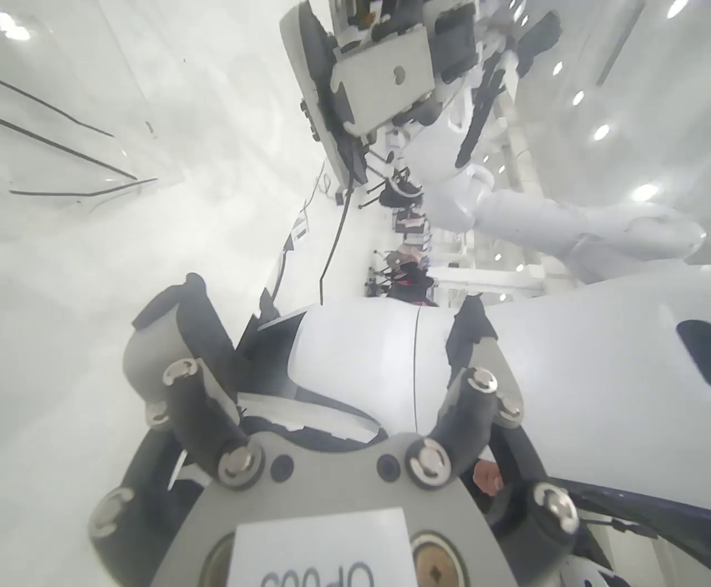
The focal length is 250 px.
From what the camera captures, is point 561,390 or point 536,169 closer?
point 561,390

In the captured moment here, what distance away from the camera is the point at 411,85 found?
0.093 meters

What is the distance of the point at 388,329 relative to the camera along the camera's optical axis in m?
0.360

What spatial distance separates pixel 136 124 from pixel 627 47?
6.345 meters

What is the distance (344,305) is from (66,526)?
0.344 meters

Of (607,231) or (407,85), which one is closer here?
(407,85)

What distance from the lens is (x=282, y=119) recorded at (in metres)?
0.365

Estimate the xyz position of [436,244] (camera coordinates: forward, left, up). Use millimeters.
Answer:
(4590, -1753, 869)

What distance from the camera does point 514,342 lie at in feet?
1.023

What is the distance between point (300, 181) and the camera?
1.412ft

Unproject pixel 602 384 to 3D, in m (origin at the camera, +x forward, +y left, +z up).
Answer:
(0.257, -0.271, -0.097)

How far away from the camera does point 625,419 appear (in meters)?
0.238

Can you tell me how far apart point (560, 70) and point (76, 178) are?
6.721m

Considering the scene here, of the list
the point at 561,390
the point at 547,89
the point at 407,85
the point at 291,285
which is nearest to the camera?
the point at 407,85

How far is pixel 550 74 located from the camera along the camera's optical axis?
4246 millimetres

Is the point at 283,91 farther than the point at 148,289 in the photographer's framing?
Yes

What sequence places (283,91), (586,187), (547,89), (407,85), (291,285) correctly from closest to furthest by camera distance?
(407,85) → (283,91) → (291,285) → (586,187) → (547,89)

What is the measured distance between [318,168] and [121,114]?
0.354m

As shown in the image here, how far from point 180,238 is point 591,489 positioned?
0.484 meters

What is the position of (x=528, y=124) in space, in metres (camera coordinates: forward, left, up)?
(4.650, -3.505, 3.142)

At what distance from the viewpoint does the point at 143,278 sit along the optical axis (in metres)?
0.201

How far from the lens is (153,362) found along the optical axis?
79 mm

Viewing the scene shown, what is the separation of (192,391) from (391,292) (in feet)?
12.843
